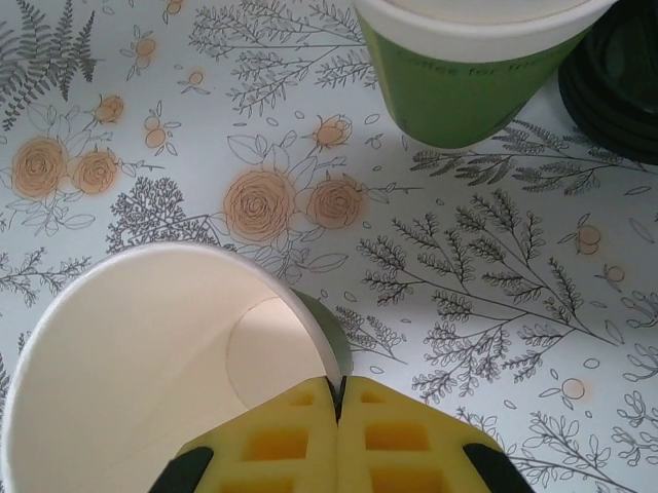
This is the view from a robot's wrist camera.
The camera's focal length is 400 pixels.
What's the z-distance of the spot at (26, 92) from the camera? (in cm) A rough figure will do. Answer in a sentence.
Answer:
Along the camera's viewing axis, the spot at (26, 92) is 26 centimetres out.
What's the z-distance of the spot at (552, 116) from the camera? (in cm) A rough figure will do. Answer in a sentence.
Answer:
Along the camera's viewing axis, the spot at (552, 116) is 19 centimetres out.
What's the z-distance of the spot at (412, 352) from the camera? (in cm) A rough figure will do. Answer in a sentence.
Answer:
Along the camera's viewing axis, the spot at (412, 352) is 19 centimetres out.
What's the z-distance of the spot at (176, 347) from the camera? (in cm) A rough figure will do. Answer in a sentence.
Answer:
Along the camera's viewing axis, the spot at (176, 347) is 14 centimetres out.
